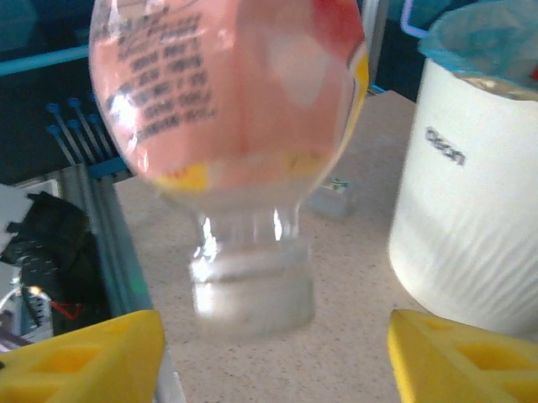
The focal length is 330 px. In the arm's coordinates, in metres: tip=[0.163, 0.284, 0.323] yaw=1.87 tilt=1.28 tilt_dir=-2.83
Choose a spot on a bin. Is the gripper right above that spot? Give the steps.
Bin: at (471, 227)
Where the gripper would land: below the image
Offset right in the image ≈ 0.176 m
Offset up in the image ≈ 0.159 m
Image right, in the arm's axes = (cos(yaw), sin(yaw)) = (cos(1.87), sin(1.87)) = (-0.295, 0.956)
Image up, in the arm's axes = (-sin(yaw), cos(yaw)) = (-0.956, -0.295)
Move = offset right × image right + offset up × image up = 0.176 × (-0.295, 0.956) + 0.159 × (-0.956, -0.295) = (-0.204, 0.121) m
New position = tip + move = (0.163, 0.284) + (-0.204, 0.121) = (-0.041, 0.405) m
Distance to move = √((-0.204)² + 0.121²) = 0.237 m
Lined up (within 0.02 m)? 0.237 ≥ 0.02, so no
